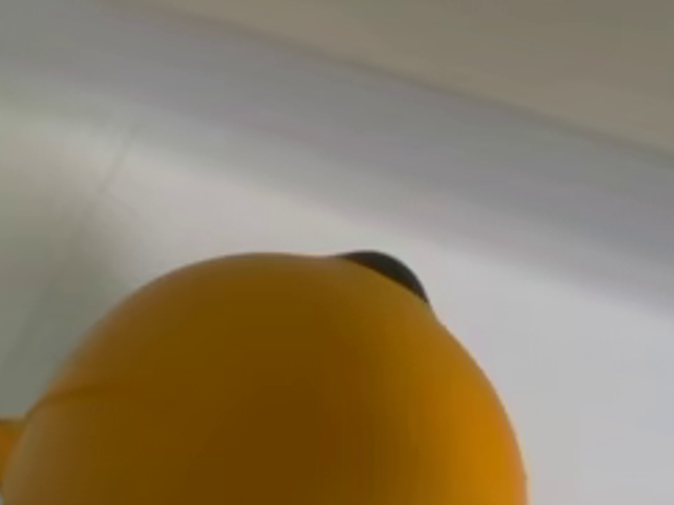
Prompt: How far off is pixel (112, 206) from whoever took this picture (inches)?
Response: roughly 10.8 inches

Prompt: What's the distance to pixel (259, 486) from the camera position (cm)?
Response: roughly 6.7 centimetres

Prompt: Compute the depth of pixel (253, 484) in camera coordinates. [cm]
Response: roughly 6.8 centimetres

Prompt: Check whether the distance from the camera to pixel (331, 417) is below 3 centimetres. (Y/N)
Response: N

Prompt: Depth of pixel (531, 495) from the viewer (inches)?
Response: roughly 9.4 inches

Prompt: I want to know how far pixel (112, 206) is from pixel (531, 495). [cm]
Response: roughly 14.7 centimetres

